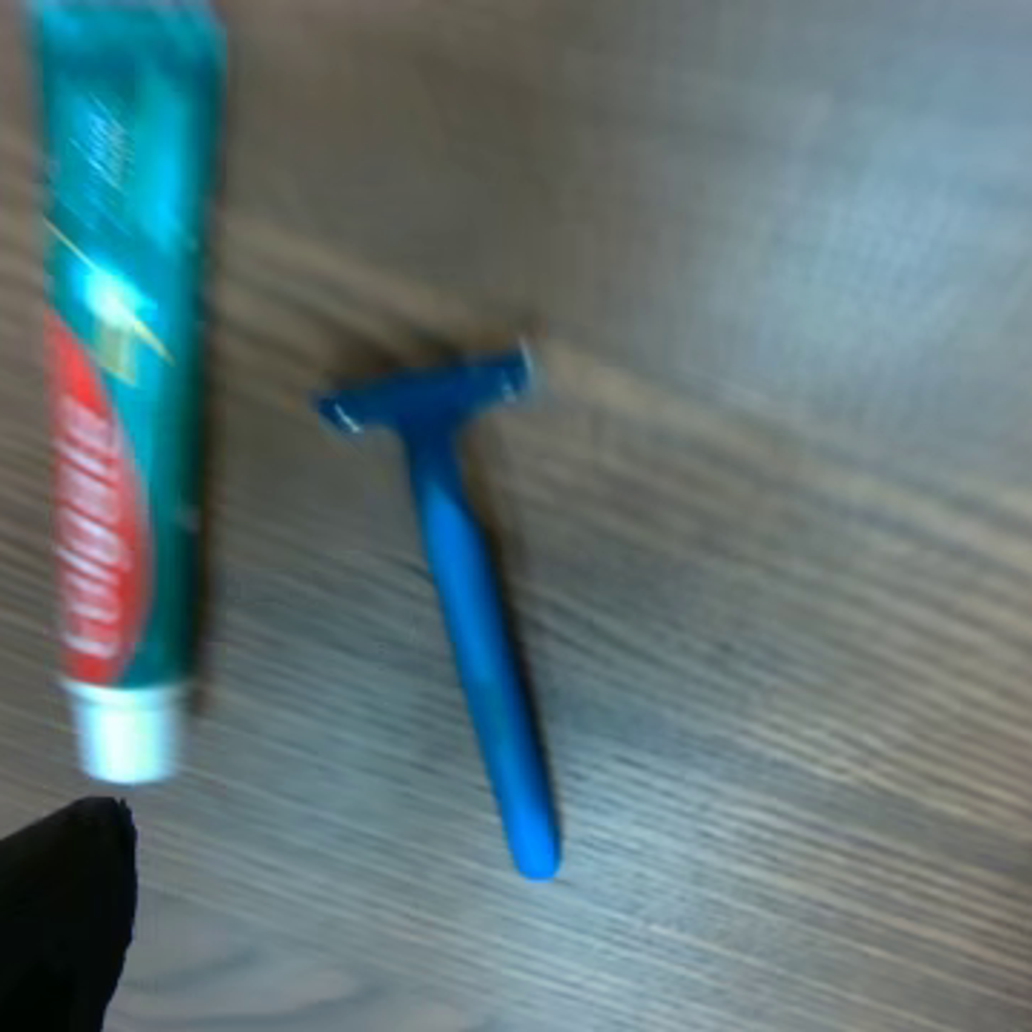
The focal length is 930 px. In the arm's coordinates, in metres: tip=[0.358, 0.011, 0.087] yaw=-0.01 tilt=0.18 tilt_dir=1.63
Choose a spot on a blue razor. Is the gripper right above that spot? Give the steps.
Blue razor: at (425, 402)
Going straight down, the gripper lands at: (597, 546)
Offset right in the image ≈ -0.033 m
Offset up in the image ≈ 0.031 m
Image right, in the arm's axes = (cos(yaw), sin(yaw)) = (cos(-0.01), sin(-0.01)) = (1.000, -0.010)
Image up, in the arm's axes = (-sin(yaw), cos(yaw)) = (0.010, 1.000)
Move = offset right × image right + offset up × image up = -0.033 × (1.000, -0.010) + 0.031 × (0.010, 1.000) = (-0.033, 0.031) m
Target = tip + move = (0.358, 0.011) + (-0.033, 0.031) = (0.325, 0.042) m
Distance to move = √((-0.033)² + 0.031²) = 0.045 m
Lined up (within 0.02 m)? 0.045 ≥ 0.02, so no
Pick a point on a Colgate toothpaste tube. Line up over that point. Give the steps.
Colgate toothpaste tube: at (130, 55)
Going straight down, the gripper lands at: (597, 546)
Offset right in the image ≈ -0.084 m
Offset up in the image ≈ 0.092 m
Image right, in the arm's axes = (cos(yaw), sin(yaw)) = (cos(-0.01), sin(-0.01)) = (1.000, -0.010)
Image up, in the arm's axes = (-sin(yaw), cos(yaw)) = (0.010, 1.000)
Move = offset right × image right + offset up × image up = -0.084 × (1.000, -0.010) + 0.092 × (0.010, 1.000) = (-0.083, 0.093) m
Target = tip + move = (0.358, 0.011) + (-0.083, 0.093) = (0.275, 0.104) m
Distance to move = √((-0.083)² + 0.093²) = 0.125 m
Lined up already (within 0.02 m)? 0.125 ≥ 0.02, so no
